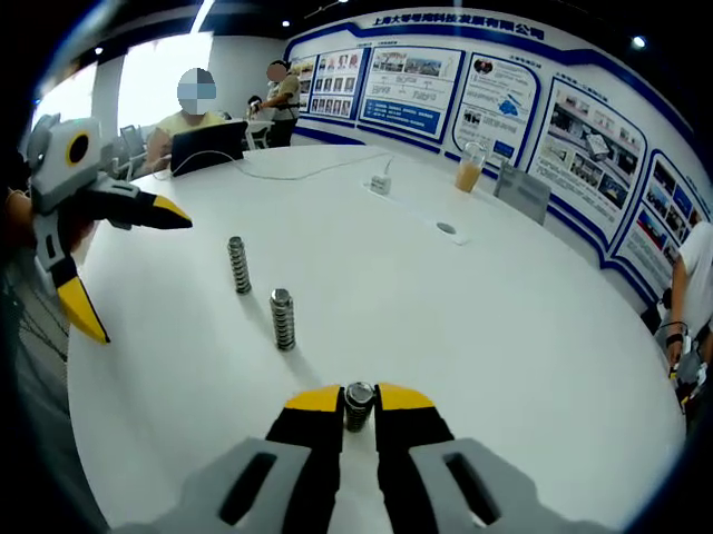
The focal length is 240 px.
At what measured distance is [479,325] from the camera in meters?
0.23

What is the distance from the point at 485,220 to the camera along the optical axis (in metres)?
0.51

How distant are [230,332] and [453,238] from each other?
0.36 m

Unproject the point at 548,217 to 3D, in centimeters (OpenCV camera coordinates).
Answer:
(155.1, -47.4, 142.7)

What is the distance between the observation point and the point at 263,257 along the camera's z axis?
253 mm

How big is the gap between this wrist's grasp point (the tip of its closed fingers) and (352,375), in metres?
0.05

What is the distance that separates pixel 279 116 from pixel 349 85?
116.1 cm

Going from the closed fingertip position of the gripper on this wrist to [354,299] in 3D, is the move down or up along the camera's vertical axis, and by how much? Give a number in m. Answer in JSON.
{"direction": "up", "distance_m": 0.037}

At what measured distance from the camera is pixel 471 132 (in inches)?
63.95

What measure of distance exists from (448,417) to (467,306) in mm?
140

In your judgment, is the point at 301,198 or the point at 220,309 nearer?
the point at 220,309

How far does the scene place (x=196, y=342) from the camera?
0.15 m

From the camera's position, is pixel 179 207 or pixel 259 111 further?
pixel 259 111

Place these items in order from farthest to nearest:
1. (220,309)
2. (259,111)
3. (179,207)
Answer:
(259,111) → (179,207) → (220,309)

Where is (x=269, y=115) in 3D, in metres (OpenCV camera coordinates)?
(-0.898, -1.577, 1.787)

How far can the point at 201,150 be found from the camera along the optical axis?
45.8 centimetres

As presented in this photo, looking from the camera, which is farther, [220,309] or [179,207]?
[179,207]

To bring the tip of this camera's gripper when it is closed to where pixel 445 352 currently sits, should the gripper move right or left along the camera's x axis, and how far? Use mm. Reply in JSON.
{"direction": "right", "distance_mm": 74}

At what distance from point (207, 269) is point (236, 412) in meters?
0.16

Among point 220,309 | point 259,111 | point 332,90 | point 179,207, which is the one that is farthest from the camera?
point 332,90

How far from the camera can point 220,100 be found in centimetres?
271.1

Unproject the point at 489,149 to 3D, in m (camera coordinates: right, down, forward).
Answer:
(1.111, -1.079, 1.580)

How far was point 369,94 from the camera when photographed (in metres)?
2.15

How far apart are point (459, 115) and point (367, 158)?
159.0cm

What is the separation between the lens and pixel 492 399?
16.2cm

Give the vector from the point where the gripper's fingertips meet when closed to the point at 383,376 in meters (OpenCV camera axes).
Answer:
(0.014, 0.018, 0.046)

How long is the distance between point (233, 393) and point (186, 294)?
11.9 centimetres
